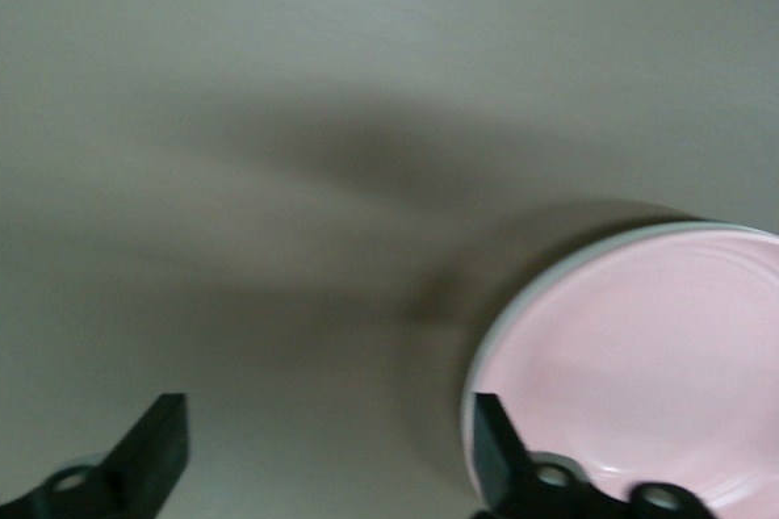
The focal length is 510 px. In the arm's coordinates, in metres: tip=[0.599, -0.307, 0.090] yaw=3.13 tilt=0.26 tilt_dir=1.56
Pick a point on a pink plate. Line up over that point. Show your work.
Pink plate: pixel (631, 363)
Going straight down, the gripper lands at: (341, 273)
Offset right in the image ≈ 0.149 m
Offset up in the image ≈ -0.049 m
Image right, in the arm's axes = (cos(yaw), sin(yaw)) = (cos(3.13), sin(3.13)) = (-1.000, 0.012)
Image up, in the arm's axes = (-sin(yaw), cos(yaw)) = (-0.012, -1.000)
Move = offset right · image right + offset up · image up = 0.149 · (-1.000, 0.012) + (-0.049) · (-0.012, -1.000) = (-0.148, 0.051) m
Target = tip + move = (0.599, -0.307) + (-0.148, 0.051) = (0.451, -0.256) m
Length of the move = √((-0.148)² + 0.051²) = 0.157 m
Lined up before the move (within 0.02 m)? 0.157 ≥ 0.02, so no
